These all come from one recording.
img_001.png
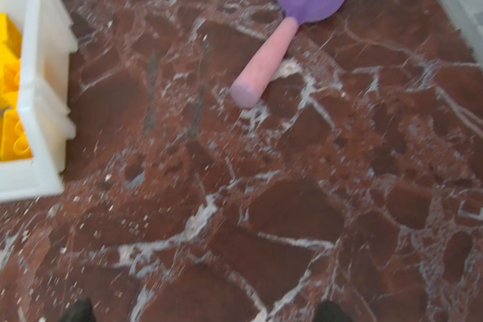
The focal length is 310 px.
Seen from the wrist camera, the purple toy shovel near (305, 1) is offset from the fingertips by eleven centimetres to the right.
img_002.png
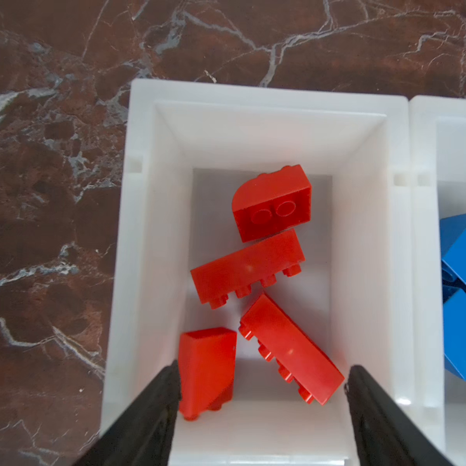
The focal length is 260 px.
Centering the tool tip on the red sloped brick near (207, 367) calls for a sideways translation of three centimetres to the left.
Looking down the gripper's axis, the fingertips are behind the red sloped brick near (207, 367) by four centimetres.
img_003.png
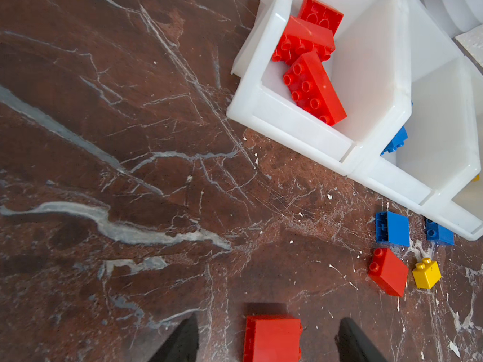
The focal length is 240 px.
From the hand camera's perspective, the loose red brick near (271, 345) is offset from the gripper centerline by eight centimetres down.
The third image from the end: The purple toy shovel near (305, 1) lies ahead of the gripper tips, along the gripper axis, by twenty-eight centimetres.
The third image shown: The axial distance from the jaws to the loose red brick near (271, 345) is five centimetres.
